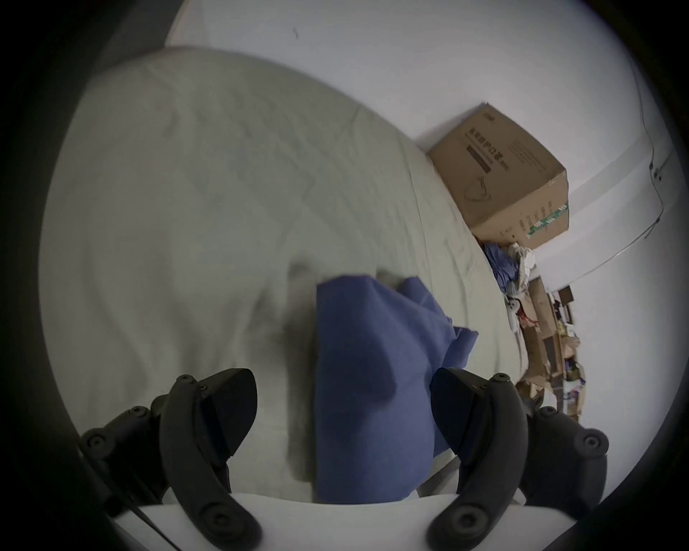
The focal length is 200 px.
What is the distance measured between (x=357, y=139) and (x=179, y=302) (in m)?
0.467

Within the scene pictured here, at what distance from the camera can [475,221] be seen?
2.263 ft

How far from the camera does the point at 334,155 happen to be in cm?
30.3

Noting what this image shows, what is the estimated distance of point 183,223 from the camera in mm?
126

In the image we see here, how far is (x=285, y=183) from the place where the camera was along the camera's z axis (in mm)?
210

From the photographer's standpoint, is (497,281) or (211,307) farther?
(497,281)

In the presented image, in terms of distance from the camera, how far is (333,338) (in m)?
0.131

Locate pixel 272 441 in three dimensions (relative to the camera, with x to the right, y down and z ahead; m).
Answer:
(-0.049, 0.110, 0.101)

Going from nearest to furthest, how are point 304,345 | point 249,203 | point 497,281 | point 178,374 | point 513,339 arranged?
point 178,374, point 304,345, point 249,203, point 513,339, point 497,281

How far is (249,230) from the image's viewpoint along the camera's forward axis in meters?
0.161

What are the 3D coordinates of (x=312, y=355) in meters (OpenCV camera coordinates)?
(-0.025, 0.061, 0.148)

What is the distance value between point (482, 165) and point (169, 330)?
1065mm

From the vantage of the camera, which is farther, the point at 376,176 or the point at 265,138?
the point at 376,176

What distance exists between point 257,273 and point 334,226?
4.30 inches

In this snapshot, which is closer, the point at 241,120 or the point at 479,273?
the point at 241,120

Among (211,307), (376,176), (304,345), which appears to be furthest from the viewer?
(376,176)

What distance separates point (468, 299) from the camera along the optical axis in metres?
0.378

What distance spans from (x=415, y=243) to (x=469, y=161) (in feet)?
2.581

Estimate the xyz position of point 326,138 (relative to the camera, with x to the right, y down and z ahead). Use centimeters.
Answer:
(-3.5, -25.5, 32.0)

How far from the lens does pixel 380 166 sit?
1.298 ft

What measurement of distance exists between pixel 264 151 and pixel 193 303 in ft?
0.667

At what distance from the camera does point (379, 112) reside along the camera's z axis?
0.782 metres

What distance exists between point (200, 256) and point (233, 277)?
0.102 feet
